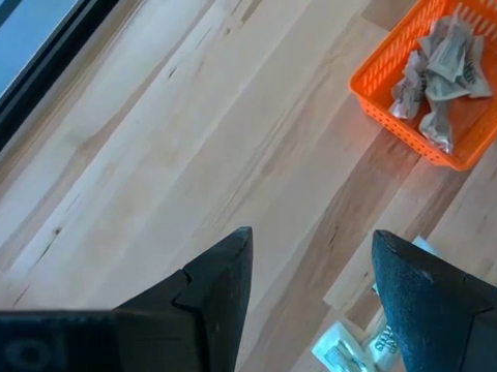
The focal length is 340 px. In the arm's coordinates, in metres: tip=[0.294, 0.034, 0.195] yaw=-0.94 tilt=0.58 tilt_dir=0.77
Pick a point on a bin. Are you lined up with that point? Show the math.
Bin: pixel (460, 62)
Where the gripper would land: (319, 260)
Error right in the image ≈ 0.129 m
Error up in the image ≈ 0.170 m
Image right, in the arm's axes = (cos(yaw), sin(yaw)) = (cos(-0.94), sin(-0.94)) = (0.590, -0.808)
Image up, in the arm's axes = (-sin(yaw), cos(yaw)) = (0.808, 0.590)
Move = error right × image right + error up × image up = 0.129 × (0.590, -0.808) + 0.170 × (0.808, 0.590) = (0.213, -0.004) m
Target = tip + move = (0.294, 0.034) + (0.213, -0.004) = (0.507, 0.030) m
Length of the move = √(0.213² + (-0.004)²) = 0.213 m
Lined up (within 0.02 m)? 0.213 ≥ 0.02, so no
